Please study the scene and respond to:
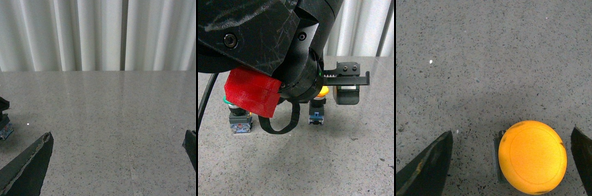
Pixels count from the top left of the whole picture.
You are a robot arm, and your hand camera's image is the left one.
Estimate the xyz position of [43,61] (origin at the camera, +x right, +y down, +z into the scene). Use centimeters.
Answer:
(-23.0, -15.7, 69.5)

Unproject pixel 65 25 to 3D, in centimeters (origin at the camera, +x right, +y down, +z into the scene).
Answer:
(-12.3, -27.4, 61.7)

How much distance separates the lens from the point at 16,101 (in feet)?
1.523

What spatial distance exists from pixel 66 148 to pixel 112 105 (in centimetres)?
18.4

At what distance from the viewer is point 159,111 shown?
1.349 feet

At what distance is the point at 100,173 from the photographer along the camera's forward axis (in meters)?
0.260

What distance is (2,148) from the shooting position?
312 millimetres

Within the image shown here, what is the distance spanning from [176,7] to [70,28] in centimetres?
39.5

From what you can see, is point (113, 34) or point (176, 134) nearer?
point (176, 134)

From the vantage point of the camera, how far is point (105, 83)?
557mm

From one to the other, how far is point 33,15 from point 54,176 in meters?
0.575

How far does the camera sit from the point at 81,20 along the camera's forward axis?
0.601 meters

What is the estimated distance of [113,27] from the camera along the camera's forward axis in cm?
60.7

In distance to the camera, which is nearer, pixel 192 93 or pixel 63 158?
pixel 63 158

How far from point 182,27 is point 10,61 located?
0.708 metres

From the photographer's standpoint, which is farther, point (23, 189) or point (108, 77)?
point (108, 77)

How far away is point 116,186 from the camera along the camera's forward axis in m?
0.241
